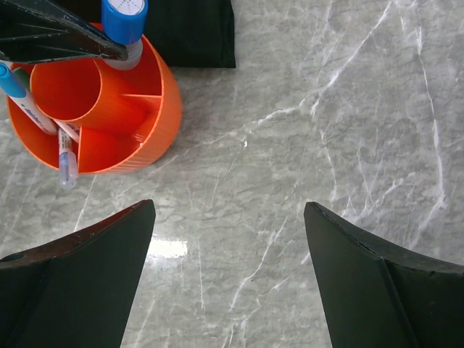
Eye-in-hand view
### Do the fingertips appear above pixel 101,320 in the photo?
Yes.

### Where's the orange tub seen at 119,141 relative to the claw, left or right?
Left.

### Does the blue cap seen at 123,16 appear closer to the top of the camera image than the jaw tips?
Yes.

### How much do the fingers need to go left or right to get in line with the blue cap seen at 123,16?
Left by 0.066 m.

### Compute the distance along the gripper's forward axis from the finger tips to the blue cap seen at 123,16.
Approx. 0.105 m.

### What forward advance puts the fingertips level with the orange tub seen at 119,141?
Approx. 0.152 m.

